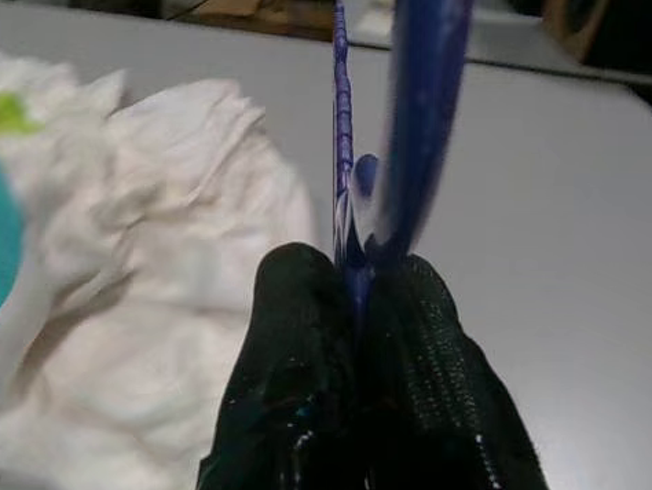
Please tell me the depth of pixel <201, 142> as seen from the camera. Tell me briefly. Roughly 410 millimetres.
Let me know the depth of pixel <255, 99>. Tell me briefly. Somewhere near 538 millimetres.
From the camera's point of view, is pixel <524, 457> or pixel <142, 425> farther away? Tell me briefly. Pixel <142, 425>, by depth.
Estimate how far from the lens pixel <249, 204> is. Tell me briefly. The depth is 377 millimetres.
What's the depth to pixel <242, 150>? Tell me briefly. About 421 millimetres.
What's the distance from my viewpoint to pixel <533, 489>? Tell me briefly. I'd estimate 58 millimetres.
